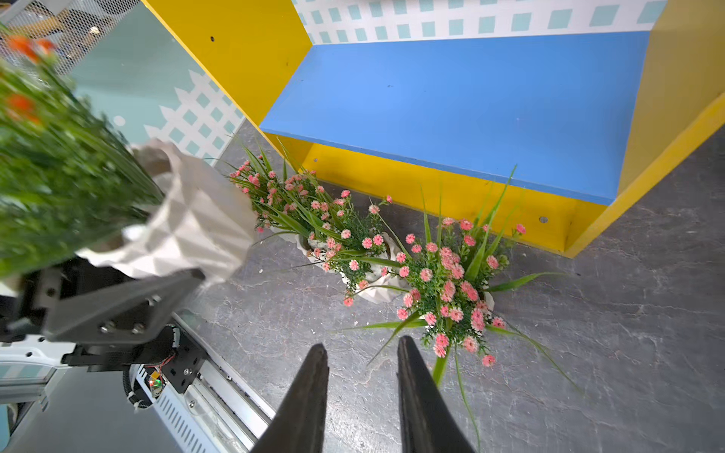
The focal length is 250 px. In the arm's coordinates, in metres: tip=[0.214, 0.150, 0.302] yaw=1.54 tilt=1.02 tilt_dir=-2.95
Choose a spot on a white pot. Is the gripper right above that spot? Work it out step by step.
White pot: at (197, 231)
Where the gripper would land: (431, 373)
Offset right in the image ≈ -0.115 m
Offset up in the image ≈ 0.072 m
Image right, in the arm's axes = (cos(yaw), sin(yaw)) = (cos(1.54), sin(1.54)) = (0.031, 1.000)
Image up, in the arm's axes = (-sin(yaw), cos(yaw)) = (-1.000, 0.031)
Move = offset right × image right + offset up × image up = -0.115 × (0.031, 1.000) + 0.072 × (-1.000, 0.031) = (-0.076, -0.113) m
Goal = tip + move = (0.214, 0.150) + (-0.076, -0.113) = (0.138, 0.037) m
Distance to move = √((-0.076)² + (-0.113)²) = 0.136 m
Lined up (within 0.02 m)? 0.136 ≥ 0.02, so no
